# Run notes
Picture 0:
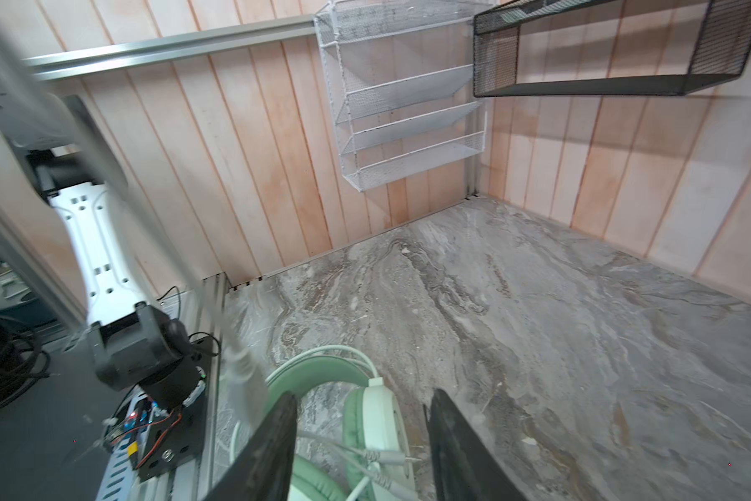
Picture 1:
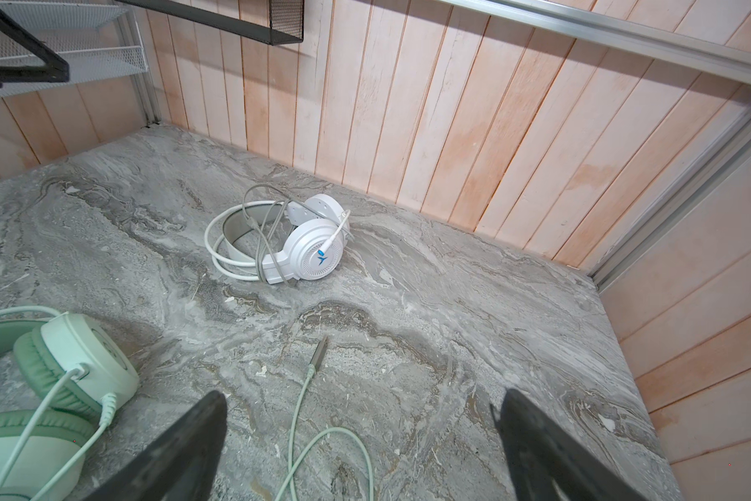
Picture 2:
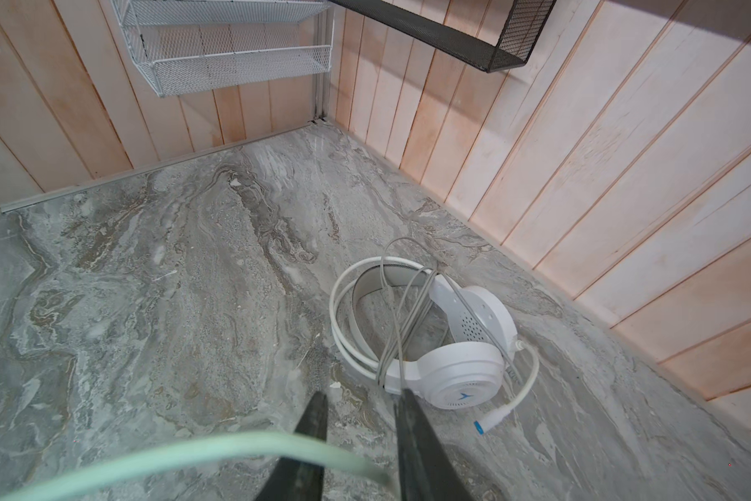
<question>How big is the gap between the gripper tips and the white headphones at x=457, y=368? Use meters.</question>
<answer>Around 0.211 metres.</answer>
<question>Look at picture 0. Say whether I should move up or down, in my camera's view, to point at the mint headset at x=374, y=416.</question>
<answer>Down.</answer>
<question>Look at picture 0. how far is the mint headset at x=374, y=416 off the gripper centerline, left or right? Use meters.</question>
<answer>0.014 metres to the right.</answer>
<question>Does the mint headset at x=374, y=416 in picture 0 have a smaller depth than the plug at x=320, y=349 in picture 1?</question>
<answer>Yes.</answer>
